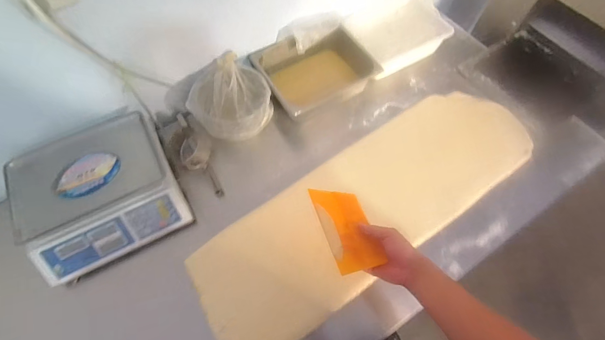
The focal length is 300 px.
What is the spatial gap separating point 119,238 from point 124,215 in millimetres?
66

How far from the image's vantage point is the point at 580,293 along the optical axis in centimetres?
139.5

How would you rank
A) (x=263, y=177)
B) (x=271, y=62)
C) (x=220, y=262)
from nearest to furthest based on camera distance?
(x=220, y=262) → (x=263, y=177) → (x=271, y=62)

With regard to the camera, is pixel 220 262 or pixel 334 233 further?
pixel 220 262

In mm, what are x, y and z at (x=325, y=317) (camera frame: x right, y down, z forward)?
(52, 341, 687)

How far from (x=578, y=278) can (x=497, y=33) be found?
1195 mm

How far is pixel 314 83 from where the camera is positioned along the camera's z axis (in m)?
1.059

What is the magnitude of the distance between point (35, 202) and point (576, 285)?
6.972 ft

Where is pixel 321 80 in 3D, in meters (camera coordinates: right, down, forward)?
(0.068, -0.318, 1.063)

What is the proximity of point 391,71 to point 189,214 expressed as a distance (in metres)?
0.795

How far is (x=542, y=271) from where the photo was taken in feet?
4.922

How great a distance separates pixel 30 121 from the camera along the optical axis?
3.250ft

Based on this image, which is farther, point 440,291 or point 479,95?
point 479,95

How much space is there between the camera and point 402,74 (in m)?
1.041

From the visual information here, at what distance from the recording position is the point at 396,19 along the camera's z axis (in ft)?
3.490

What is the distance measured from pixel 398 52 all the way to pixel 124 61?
0.840 m

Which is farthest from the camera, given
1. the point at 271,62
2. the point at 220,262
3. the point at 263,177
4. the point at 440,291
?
the point at 271,62

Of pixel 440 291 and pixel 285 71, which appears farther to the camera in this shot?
pixel 285 71

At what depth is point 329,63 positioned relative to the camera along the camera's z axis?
1.035 meters

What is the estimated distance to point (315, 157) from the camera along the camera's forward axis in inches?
35.71

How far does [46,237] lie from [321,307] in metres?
0.667

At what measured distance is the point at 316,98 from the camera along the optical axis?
107.9 centimetres

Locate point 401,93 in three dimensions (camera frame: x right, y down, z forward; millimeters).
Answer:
(331, -259, 1001)
